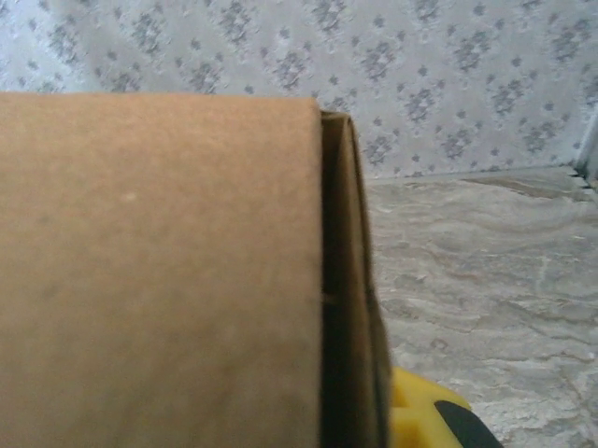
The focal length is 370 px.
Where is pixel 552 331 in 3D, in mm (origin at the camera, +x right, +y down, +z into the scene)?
(231, 98, 331)

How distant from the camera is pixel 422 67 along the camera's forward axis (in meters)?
0.471

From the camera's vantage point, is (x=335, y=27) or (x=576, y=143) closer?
(x=335, y=27)

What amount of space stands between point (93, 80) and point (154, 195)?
55.6cm

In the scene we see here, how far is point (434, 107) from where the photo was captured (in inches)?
19.84

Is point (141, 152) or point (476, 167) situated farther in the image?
point (476, 167)

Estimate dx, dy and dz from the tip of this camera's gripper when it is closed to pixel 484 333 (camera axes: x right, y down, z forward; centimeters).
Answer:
(17.1, 6.7, 24.5)

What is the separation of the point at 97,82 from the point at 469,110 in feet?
1.704

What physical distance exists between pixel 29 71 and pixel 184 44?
228 mm

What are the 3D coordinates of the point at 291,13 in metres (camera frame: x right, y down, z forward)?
(-0.011, -0.256, 0.439)

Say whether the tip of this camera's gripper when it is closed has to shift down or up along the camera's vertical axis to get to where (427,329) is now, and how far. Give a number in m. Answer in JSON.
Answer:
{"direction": "down", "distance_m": 0.065}

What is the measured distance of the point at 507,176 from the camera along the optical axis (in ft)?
1.687

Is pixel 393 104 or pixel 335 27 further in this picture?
pixel 393 104

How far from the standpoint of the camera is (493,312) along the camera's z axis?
0.354m

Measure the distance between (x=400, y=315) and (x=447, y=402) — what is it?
31.7cm

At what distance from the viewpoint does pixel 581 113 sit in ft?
1.637

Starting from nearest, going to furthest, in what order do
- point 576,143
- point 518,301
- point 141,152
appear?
point 141,152 → point 518,301 → point 576,143

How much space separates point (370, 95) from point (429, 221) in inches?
7.43

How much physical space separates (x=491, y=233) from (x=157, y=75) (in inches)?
18.87

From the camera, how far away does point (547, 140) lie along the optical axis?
0.526 meters

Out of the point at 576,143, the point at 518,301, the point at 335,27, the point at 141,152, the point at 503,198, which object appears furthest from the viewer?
the point at 576,143

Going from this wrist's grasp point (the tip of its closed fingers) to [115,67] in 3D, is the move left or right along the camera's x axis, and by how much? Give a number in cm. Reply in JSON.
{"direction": "left", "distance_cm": 25.2}

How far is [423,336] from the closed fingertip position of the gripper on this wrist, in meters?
0.284

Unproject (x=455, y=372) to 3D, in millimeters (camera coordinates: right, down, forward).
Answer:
(134, 129, 313)

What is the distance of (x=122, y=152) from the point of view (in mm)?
61

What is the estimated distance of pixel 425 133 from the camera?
0.529m

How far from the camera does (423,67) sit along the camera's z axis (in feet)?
1.544
